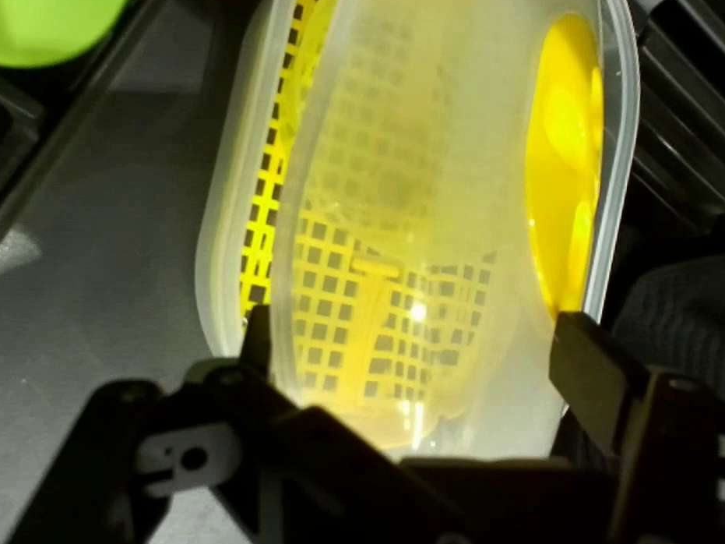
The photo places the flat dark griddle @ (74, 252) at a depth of 23.1 centimeters.
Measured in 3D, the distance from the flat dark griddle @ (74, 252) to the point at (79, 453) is 16.4 centimeters.
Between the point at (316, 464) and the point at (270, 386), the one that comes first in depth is the point at (316, 464).
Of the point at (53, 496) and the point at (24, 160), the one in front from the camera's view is the point at (53, 496).
